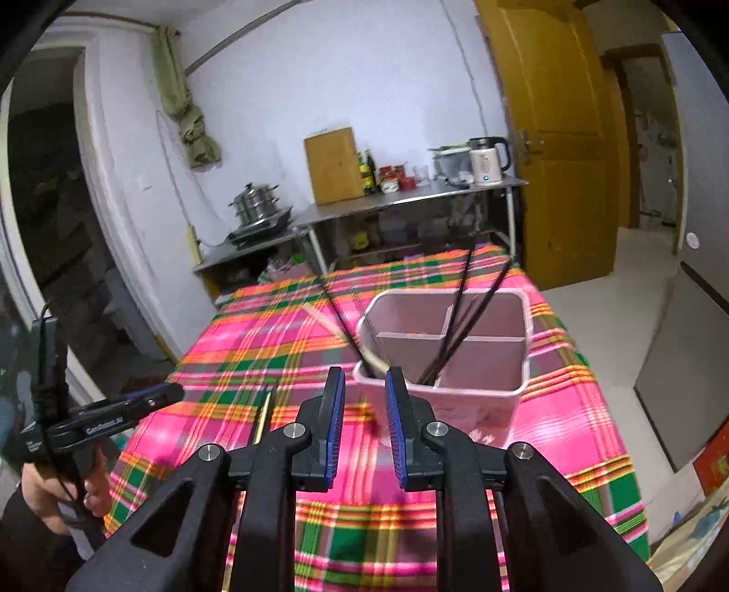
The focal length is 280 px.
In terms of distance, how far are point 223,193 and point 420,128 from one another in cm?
133.0

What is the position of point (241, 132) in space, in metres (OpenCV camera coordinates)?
(-0.764, -1.098, 1.421)

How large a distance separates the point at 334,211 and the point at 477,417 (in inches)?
51.21

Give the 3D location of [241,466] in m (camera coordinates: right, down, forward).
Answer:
(-0.034, 0.046, 0.066)

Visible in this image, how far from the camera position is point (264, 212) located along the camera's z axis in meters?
1.404

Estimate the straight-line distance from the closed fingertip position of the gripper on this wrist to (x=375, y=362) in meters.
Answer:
0.131

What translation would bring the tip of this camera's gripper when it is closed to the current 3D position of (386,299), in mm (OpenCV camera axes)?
(24, -42, 158)

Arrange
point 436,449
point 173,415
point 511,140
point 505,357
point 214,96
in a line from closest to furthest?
point 436,449 < point 505,357 < point 173,415 < point 511,140 < point 214,96

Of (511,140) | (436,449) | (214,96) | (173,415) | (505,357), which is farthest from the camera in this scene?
(214,96)

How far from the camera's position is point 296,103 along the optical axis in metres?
1.335

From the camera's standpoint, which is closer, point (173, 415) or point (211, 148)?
point (173, 415)

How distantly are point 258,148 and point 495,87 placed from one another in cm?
153.1

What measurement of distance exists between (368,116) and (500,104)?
32.80 inches

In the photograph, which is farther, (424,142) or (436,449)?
(424,142)

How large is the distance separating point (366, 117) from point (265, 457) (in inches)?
68.35

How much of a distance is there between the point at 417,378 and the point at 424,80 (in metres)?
1.711

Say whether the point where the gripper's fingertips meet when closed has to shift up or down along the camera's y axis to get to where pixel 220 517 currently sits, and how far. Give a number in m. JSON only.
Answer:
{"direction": "down", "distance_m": 0.018}

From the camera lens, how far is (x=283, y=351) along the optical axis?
1.562ft

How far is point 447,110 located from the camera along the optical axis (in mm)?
1309

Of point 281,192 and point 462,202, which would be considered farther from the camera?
point 281,192

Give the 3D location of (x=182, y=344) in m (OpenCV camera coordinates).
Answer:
(-0.985, 0.211, 1.307)

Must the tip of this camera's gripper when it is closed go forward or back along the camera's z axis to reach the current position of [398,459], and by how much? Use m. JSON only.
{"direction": "back", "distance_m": 0.054}

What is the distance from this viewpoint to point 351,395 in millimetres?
360

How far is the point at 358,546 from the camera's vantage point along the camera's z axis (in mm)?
188

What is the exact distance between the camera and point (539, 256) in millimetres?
1368

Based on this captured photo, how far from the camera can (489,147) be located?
3.443 feet

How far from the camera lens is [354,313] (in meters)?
0.522
